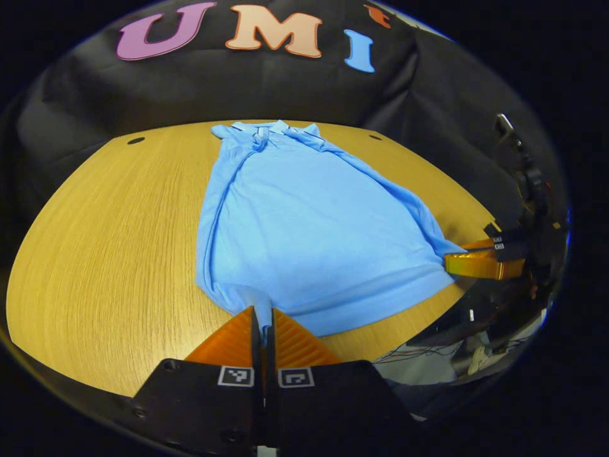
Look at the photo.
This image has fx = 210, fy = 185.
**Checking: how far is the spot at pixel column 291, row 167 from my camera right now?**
Roughly 0.322 m from the viewpoint.

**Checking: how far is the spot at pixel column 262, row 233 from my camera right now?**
Roughly 0.202 m from the viewpoint.

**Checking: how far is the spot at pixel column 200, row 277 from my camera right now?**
Roughly 0.148 m from the viewpoint.

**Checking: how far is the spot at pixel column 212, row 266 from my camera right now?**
Roughly 0.163 m from the viewpoint.

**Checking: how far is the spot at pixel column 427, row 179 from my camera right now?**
Roughly 0.473 m from the viewpoint.

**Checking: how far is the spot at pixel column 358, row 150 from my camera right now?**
Roughly 0.495 m from the viewpoint.

